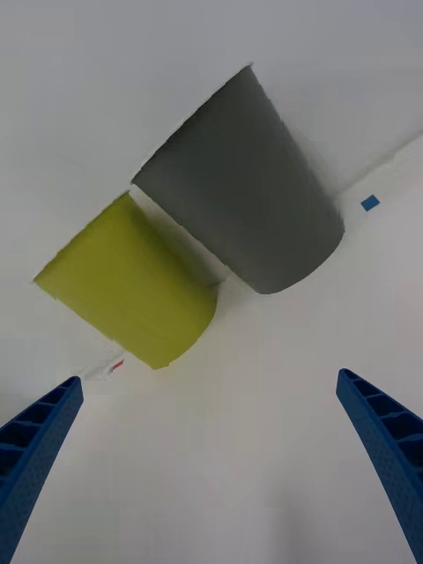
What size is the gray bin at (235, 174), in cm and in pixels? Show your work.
Actual size ~ 22.9 cm
Opposite edges: (187, 120), (325, 258)
Size in pixels = sqrt((325 - 187)**2 + (258 - 120)**2) = 195 px
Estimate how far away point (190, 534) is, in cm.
26.3
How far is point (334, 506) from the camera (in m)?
0.20
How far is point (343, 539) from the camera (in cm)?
18.7
